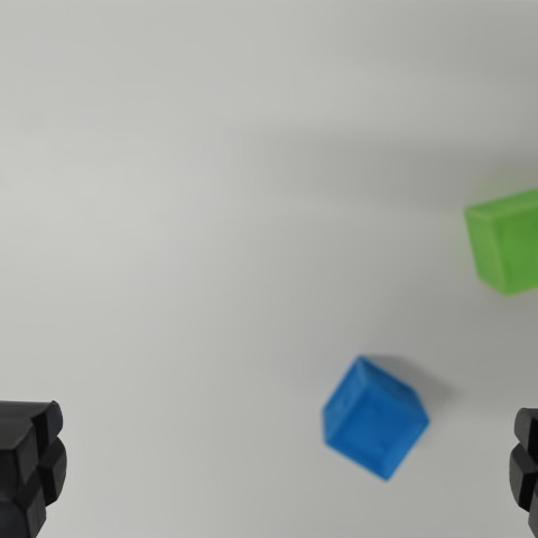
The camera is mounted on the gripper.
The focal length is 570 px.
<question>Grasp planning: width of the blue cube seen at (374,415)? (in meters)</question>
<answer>About 0.068 meters.</answer>
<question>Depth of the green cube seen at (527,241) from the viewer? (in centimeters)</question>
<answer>About 36.8 centimeters.</answer>
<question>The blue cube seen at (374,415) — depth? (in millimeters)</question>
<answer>About 392 millimeters.</answer>
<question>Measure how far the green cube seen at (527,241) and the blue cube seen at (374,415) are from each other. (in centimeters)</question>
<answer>About 15.4 centimeters.</answer>
